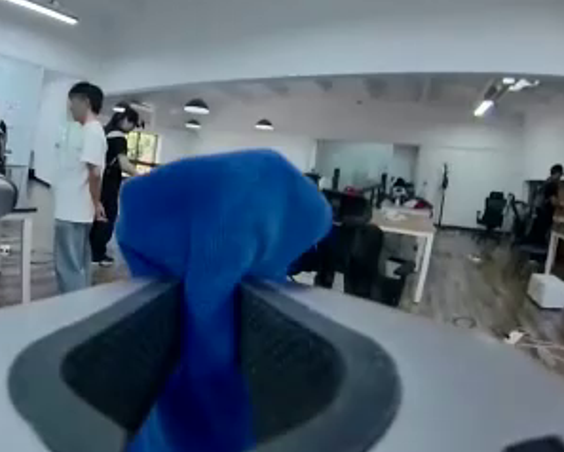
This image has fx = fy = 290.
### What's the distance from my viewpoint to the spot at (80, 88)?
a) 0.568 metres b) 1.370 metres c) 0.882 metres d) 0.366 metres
b

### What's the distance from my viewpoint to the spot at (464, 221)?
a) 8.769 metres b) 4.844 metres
b

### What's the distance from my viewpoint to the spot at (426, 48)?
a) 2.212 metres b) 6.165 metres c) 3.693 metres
a

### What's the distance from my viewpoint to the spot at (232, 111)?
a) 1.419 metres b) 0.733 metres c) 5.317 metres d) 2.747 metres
c

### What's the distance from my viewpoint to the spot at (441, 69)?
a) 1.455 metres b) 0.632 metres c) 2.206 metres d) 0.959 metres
c

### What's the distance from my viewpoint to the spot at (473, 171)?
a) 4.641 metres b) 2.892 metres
a

